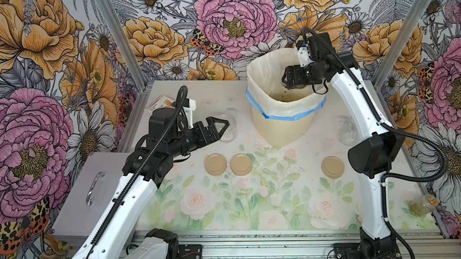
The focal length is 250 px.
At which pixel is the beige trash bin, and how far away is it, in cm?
(279, 134), 103.7 cm
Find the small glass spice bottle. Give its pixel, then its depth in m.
(423, 204), 0.789 m
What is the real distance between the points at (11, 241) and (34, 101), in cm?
33.9
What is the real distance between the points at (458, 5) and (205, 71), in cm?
100.2
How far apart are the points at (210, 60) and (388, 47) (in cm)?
82.6
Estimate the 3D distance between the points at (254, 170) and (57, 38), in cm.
76.2
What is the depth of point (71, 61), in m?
0.784
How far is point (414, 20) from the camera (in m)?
0.985
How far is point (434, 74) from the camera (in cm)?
90.4
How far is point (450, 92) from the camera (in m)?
0.830
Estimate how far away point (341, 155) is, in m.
0.985
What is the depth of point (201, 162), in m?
0.956
